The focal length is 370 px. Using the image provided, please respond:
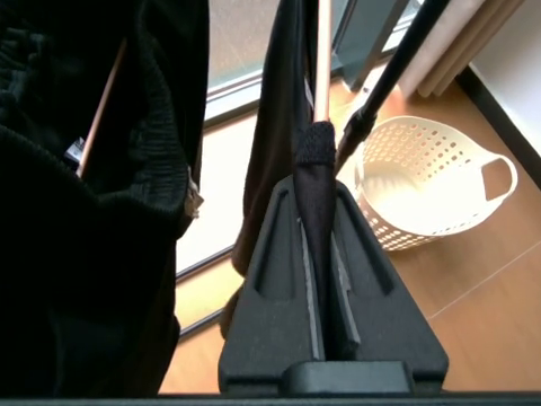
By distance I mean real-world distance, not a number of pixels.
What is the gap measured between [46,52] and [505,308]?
144.4cm

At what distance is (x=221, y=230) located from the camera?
1.233 m

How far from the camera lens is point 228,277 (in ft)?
3.854

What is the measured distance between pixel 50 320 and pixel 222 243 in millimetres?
1044

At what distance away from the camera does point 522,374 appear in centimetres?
114.0

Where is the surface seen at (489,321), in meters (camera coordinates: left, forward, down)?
(-0.738, 1.196, 0.401)

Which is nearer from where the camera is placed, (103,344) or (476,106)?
(103,344)

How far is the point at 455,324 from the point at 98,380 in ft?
4.093

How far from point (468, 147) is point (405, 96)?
45.7 centimetres

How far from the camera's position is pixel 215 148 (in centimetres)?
134.8

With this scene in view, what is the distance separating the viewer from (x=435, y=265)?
1.252 metres

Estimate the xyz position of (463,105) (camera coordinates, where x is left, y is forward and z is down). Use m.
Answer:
(-0.776, 1.434, -0.392)

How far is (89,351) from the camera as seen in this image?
0.194m

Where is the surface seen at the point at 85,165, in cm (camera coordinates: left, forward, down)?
(11.9, 23.9, -2.4)

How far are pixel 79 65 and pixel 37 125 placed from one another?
0.051m

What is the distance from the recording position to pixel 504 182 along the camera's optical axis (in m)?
1.010

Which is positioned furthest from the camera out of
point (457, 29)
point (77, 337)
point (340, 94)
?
point (340, 94)

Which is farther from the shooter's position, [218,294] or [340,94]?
[340,94]

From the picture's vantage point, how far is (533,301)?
4.048ft

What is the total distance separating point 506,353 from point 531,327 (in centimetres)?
13.9

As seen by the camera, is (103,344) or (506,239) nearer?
(103,344)

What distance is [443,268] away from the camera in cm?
125.1

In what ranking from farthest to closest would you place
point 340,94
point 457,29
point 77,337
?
1. point 340,94
2. point 457,29
3. point 77,337
